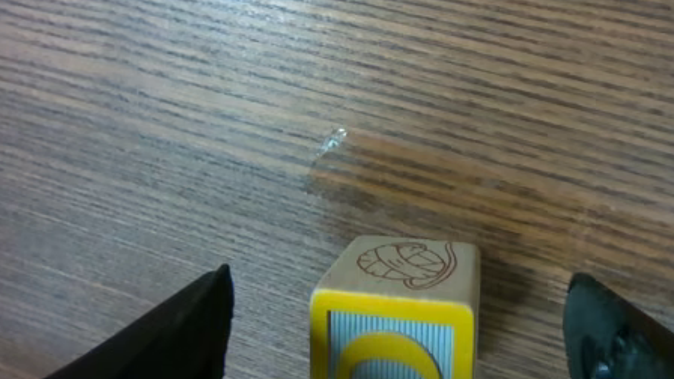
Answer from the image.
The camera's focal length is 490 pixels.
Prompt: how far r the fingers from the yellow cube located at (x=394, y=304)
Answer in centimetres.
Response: 1.3 cm

